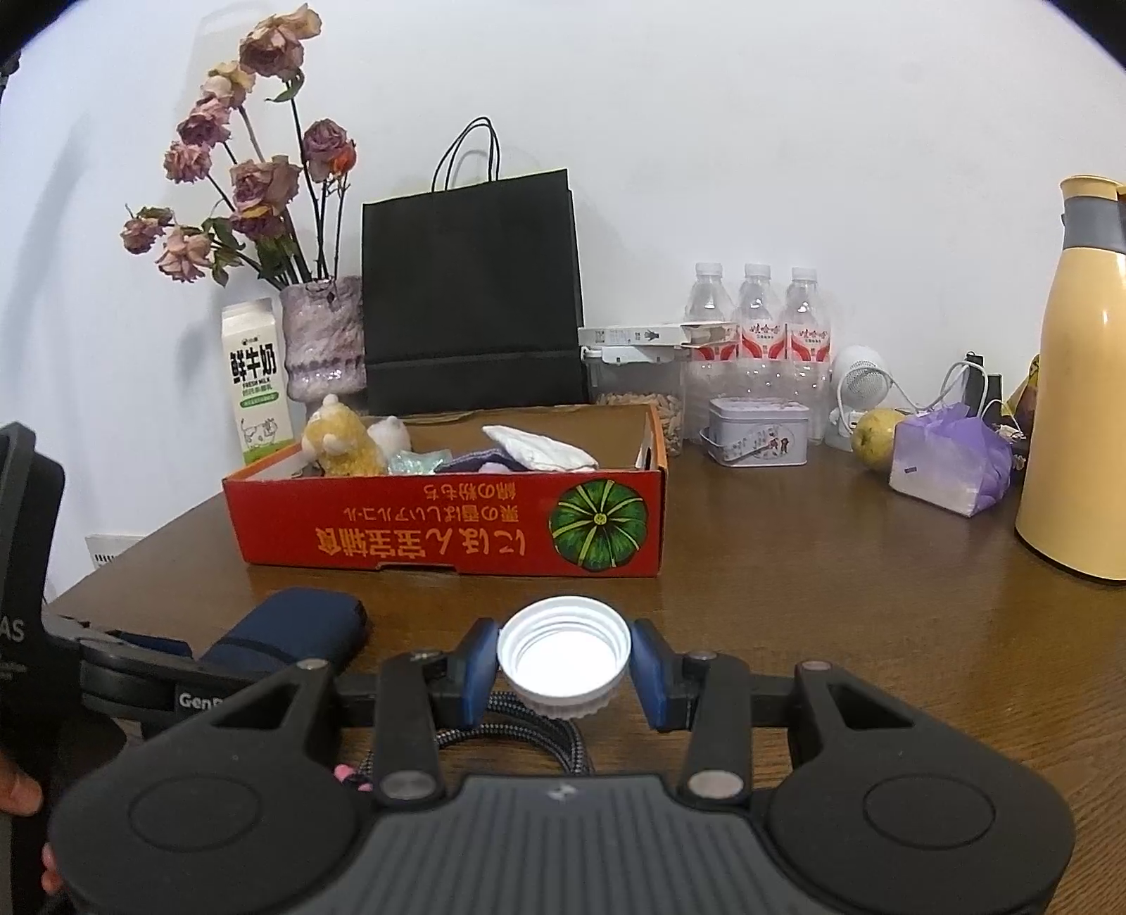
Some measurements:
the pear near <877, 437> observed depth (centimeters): 46
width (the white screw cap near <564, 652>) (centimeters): 3
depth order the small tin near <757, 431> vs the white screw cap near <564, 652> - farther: small tin
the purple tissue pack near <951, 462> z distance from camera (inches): 15
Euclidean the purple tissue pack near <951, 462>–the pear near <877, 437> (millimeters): 99
